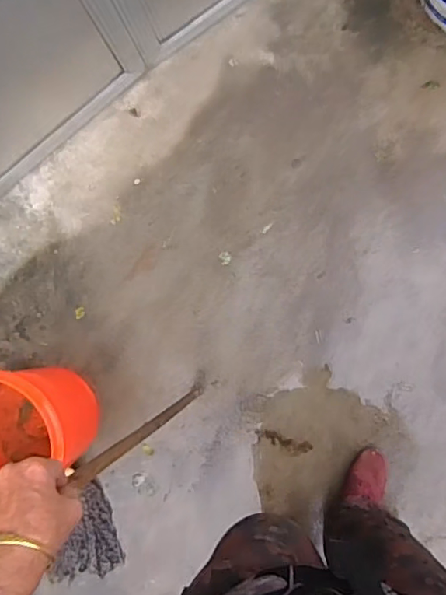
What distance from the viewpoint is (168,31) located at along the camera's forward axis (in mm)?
1243

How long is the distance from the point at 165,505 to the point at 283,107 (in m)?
1.02

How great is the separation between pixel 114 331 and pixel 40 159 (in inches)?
18.32

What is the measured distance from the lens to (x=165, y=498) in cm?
128.9

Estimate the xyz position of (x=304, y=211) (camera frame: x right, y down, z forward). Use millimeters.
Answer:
(207, -216, 1289)

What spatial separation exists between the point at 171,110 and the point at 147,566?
3.657 feet

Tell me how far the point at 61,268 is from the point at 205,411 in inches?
19.89

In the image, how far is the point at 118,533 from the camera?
4.265 ft

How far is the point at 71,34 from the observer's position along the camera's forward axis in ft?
3.58

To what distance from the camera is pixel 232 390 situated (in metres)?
1.30

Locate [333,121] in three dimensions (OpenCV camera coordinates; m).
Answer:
(0.281, -0.442, 1.293)

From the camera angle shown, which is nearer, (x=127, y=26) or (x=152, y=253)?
(x=127, y=26)

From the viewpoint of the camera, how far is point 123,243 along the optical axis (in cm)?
132.6

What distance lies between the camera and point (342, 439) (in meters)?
1.25

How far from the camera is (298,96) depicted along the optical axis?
4.274 ft

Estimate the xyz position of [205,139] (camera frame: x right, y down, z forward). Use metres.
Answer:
(-0.041, -0.397, 1.315)

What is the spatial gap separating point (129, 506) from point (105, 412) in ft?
0.77

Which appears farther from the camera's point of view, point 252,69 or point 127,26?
point 252,69

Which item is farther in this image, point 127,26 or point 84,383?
point 84,383

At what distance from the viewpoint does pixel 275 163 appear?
1306mm

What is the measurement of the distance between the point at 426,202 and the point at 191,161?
1.946ft
